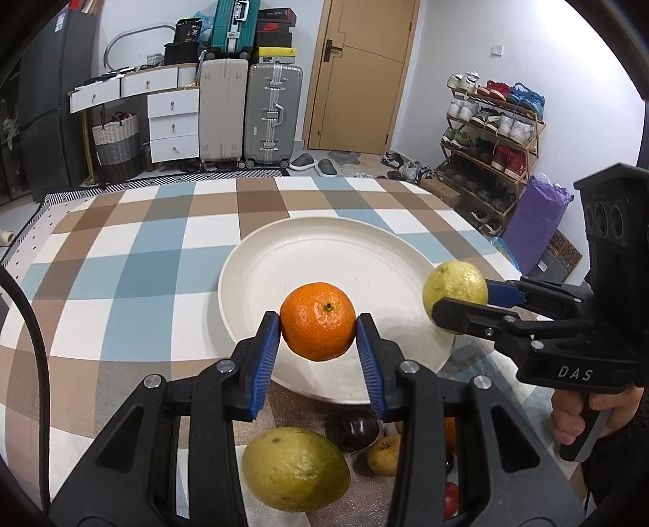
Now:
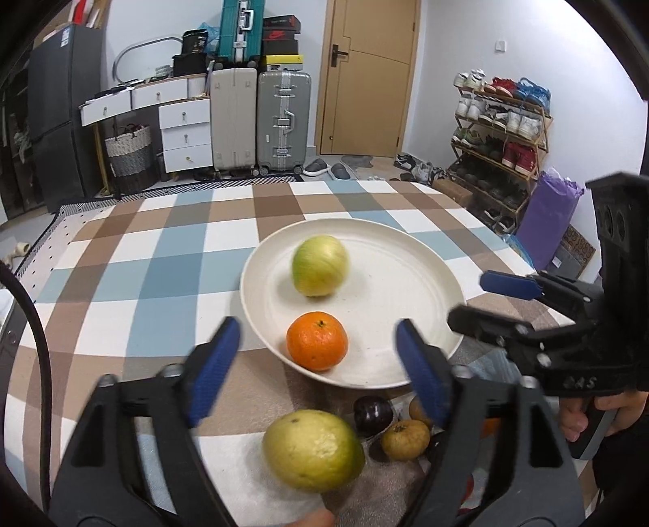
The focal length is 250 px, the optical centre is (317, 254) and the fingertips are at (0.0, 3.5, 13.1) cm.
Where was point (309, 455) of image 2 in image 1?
[292, 477]
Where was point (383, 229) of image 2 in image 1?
[370, 230]
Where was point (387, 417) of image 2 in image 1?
[373, 433]
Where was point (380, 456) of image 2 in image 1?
[366, 471]
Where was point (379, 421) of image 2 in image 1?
[364, 437]
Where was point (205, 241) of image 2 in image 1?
[184, 237]
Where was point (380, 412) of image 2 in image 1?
[365, 427]
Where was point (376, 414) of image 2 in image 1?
[361, 429]
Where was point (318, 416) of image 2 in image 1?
[299, 435]
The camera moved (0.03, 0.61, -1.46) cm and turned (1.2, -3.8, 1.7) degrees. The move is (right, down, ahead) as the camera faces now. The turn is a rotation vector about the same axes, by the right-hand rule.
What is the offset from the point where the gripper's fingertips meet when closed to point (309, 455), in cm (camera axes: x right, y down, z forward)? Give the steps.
Match in image 1: (292, 477)
Lens distortion: too large to triangulate
Estimated depth ≈ 9.3 cm
Right of the camera ≈ -0.4 cm
Down from the camera ≈ 9.8 cm
Offset = (right, down, depth) − fingertips = (-0.4, 9.8, 9.3) − (0.0, 3.5, 13.1) = (-0.4, 6.3, -3.8) cm
Would the fingertips close on that exact spot? no
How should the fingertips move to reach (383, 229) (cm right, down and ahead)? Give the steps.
Match in image 1: (370, 230)
Lens distortion: small
With the camera's turn undone = (370, 230) rotated by (-1.2, 3.8, -1.7) degrees = (387, 233)
Parallax in x = 387 − 383 = 4 px, too small to triangulate
Estimated depth ≈ 28.4 cm
Right of the camera = (x − centre x) × depth ÷ focal length = (383 − 317) × 28.4 ÷ 250 = 7.5 cm
Down from the camera = (y − centre y) × depth ÷ focal length = (229 − 254) × 28.4 ÷ 250 = -2.8 cm
Offset = (right, down, depth) − fingertips = (7.5, -2.8, 28.4) − (0.0, 3.5, 13.1) = (7.5, -6.3, 15.3) cm
Would the fingertips close on that exact spot? no
